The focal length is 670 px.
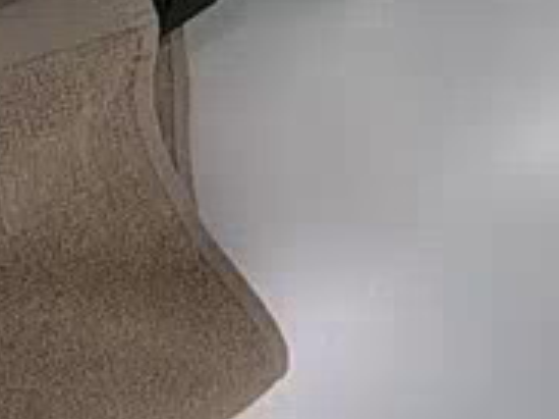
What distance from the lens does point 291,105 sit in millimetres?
325

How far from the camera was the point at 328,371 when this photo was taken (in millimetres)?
365

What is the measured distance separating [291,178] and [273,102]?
0.039 meters

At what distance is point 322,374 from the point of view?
36.2 cm

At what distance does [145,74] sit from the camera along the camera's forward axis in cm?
22.0

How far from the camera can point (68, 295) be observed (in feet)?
0.725

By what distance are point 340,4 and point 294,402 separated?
0.666ft

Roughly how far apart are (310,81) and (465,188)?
0.470 feet

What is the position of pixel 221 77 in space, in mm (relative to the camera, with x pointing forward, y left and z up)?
(297, 27, 58)

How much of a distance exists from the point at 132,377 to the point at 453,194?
0.253m

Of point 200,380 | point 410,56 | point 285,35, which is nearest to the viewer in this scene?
point 200,380

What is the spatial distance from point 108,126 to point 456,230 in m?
0.264

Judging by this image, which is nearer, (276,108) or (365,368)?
(276,108)

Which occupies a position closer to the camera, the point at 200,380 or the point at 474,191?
the point at 200,380

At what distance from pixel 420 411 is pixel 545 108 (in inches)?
8.40

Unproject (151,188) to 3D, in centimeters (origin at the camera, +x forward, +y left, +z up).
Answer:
(23.6, 4.7, 0.8)

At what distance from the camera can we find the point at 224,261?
0.806ft

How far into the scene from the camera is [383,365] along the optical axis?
39.5cm

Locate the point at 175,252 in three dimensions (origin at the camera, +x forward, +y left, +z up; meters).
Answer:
(0.239, 0.038, -0.016)

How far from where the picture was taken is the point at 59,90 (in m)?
0.201

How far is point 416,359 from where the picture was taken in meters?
0.415

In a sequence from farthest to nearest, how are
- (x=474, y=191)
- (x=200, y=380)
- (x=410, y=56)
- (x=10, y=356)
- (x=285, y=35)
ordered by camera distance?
(x=474, y=191), (x=410, y=56), (x=285, y=35), (x=200, y=380), (x=10, y=356)

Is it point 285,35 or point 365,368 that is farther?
point 365,368
